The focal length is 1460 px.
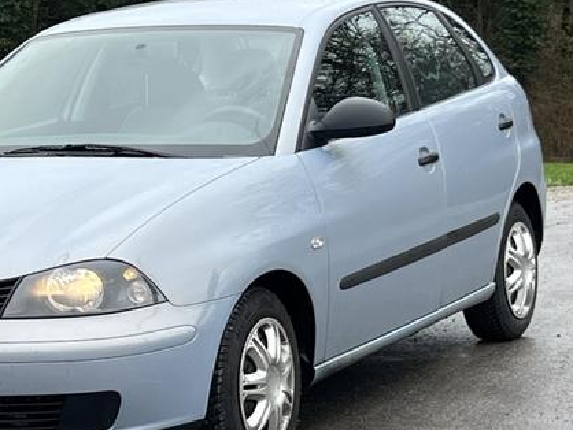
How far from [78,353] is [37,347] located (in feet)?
0.43

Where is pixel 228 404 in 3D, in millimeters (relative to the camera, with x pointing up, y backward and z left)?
(-651, -5002, 200)

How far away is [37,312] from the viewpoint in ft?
15.3

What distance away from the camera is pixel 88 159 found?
219 inches

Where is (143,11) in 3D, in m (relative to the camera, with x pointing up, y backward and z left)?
(0.96, -6.85, 0.68)

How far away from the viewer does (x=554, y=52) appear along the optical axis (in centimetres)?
4774

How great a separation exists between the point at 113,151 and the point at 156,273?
100 cm

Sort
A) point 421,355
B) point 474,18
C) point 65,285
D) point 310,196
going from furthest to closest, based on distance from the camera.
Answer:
point 474,18, point 421,355, point 310,196, point 65,285

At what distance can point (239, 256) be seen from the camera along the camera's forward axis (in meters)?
5.05

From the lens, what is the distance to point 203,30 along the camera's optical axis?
6.39 m

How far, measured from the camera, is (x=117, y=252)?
15.6 ft

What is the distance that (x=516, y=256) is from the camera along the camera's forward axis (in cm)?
773

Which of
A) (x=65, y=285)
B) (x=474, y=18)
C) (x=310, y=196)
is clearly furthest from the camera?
(x=474, y=18)

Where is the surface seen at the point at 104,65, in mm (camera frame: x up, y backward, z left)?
(654, -6325, 792)

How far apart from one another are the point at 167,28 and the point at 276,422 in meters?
2.01

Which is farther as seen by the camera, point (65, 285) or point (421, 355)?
point (421, 355)

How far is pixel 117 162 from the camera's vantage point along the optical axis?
18.0 feet

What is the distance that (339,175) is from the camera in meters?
5.82

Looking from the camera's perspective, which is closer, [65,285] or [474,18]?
[65,285]

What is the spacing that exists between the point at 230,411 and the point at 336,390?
1754 mm

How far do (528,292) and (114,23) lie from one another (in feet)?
8.96

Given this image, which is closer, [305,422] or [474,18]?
[305,422]

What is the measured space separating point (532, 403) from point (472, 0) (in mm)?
45014
